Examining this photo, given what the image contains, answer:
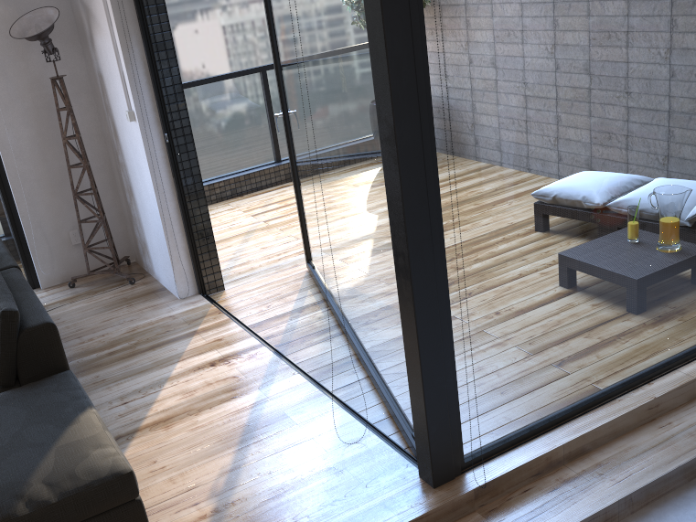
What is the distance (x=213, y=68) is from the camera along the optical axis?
41.7 metres

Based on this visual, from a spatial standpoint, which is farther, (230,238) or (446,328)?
(230,238)

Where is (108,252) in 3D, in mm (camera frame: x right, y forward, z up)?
(-1735, 5816, 60)

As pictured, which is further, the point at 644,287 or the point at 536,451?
the point at 644,287

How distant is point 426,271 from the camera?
2.74 m

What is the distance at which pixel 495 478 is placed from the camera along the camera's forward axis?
3.03 meters

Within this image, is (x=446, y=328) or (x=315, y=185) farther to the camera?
(x=315, y=185)

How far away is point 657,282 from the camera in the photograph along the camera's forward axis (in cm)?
342

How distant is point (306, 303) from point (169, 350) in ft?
2.95

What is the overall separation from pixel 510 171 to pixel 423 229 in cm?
42

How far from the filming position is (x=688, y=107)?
324cm

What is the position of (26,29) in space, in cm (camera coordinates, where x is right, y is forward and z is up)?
(-199, 500, 143)

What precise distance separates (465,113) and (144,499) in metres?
1.93

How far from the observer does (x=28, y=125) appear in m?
5.34

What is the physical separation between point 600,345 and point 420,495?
3.25ft

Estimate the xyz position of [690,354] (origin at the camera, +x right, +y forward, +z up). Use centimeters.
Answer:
(152, 364, -41)

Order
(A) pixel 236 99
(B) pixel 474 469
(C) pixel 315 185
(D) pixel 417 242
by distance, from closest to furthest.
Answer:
(D) pixel 417 242
(B) pixel 474 469
(C) pixel 315 185
(A) pixel 236 99

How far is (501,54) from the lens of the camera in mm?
2720

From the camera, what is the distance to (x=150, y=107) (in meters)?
4.73

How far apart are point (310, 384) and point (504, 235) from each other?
1386mm

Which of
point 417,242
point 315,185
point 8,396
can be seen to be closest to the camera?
point 417,242

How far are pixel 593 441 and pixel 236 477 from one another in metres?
1.44

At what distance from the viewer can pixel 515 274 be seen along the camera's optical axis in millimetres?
3004
